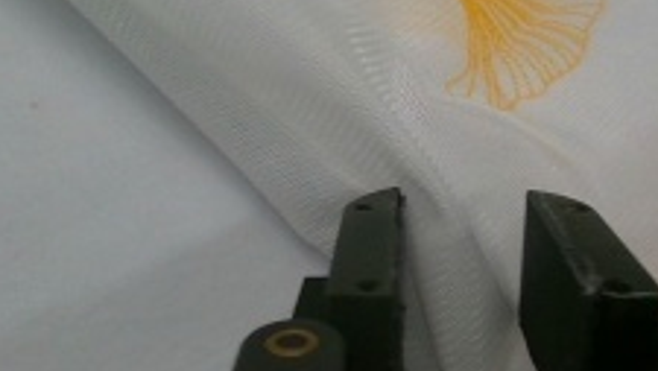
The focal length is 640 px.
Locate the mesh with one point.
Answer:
[460, 214]

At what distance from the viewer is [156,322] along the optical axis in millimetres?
105

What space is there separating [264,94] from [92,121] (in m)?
0.03

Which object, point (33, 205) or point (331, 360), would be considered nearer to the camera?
point (331, 360)

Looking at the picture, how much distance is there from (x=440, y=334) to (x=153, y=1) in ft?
0.23

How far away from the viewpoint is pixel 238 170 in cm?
10.1

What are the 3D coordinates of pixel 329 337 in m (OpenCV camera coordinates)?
(0.000, 0.017, 0.070)

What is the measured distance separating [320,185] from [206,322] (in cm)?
3.0

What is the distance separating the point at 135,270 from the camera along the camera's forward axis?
10.8 centimetres

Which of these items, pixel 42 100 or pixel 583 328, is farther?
pixel 42 100

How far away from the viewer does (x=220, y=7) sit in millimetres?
105

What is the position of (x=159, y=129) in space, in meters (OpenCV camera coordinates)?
(-0.026, -0.008, 0.102)

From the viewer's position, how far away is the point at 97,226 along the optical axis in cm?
10.9

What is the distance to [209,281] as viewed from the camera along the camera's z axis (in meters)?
0.11

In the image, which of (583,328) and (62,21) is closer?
(583,328)

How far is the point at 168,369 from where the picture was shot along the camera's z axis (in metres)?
0.10

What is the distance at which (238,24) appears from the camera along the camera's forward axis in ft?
0.34

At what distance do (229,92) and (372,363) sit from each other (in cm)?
5.1
